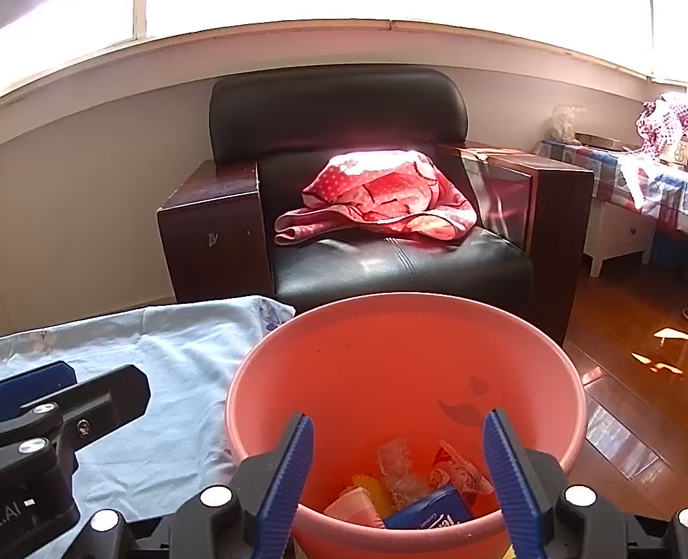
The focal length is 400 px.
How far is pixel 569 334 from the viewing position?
3.614ft

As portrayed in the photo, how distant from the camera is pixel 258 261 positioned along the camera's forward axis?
68.9cm

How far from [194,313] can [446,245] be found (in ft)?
2.019

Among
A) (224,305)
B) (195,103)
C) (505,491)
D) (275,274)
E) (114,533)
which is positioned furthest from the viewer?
(195,103)

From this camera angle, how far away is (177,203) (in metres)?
0.654

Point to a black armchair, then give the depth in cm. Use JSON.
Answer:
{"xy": [330, 107], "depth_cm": 112.7}

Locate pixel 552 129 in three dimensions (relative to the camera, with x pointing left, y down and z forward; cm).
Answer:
(-92.8, -71.4, 157.2)

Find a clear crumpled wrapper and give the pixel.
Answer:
[399, 465]

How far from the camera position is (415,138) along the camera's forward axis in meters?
1.185

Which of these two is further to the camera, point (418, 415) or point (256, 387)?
point (418, 415)

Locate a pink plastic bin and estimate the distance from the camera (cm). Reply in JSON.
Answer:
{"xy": [396, 303], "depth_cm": 33.3}

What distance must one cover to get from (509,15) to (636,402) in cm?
155.4

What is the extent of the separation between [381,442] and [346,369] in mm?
84

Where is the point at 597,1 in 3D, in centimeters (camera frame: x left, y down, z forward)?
(-118.4, -145.9, 135.0)

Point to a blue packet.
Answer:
(429,515)

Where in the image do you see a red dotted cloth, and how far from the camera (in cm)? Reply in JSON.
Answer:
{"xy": [384, 192], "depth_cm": 97.6}

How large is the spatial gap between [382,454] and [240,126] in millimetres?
1016

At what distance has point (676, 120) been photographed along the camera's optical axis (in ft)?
3.510

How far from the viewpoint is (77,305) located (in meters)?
1.307

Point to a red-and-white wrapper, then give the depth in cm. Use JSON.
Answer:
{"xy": [457, 472], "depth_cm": 33.7}

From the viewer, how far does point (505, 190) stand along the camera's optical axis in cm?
86.5

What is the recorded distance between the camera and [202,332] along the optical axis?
37.5 centimetres

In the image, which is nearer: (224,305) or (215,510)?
(215,510)
